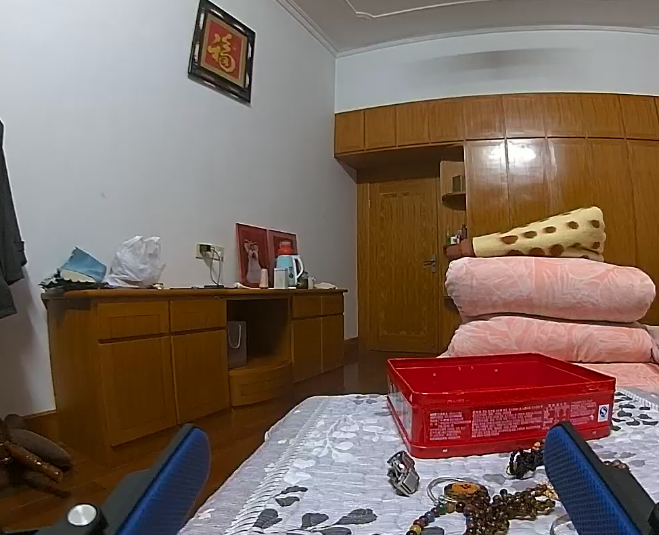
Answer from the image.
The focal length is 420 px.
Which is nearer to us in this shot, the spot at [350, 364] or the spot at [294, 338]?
The spot at [294, 338].
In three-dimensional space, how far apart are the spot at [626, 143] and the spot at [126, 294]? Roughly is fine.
13 ft.
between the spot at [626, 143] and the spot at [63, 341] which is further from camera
The spot at [626, 143].
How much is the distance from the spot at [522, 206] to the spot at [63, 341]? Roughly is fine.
11 ft.
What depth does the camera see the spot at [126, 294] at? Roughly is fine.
5 ft.
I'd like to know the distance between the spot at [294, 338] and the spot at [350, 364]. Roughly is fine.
3 ft.
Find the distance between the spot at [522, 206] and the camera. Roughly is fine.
11 ft.
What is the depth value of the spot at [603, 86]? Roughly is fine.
10 ft.
